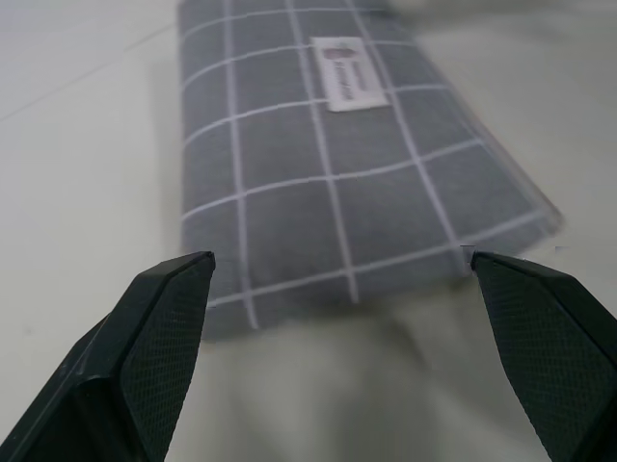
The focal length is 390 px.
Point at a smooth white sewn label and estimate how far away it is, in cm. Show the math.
Location: (346, 72)
Edge pixels: (322, 78), (372, 66)
Apparent size = sqrt((372 - 322)^2 + (78 - 66)^2) = 51 px
Physical size: about 2.3 cm
Depth = focal length * physical size / apparent size = 390 * 2.3 / 51 = 17.6 cm
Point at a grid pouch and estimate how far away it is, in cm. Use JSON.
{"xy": [329, 184], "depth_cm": 13.0}
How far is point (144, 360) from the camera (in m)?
0.063
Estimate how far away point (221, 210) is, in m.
0.134
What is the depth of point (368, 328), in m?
0.121
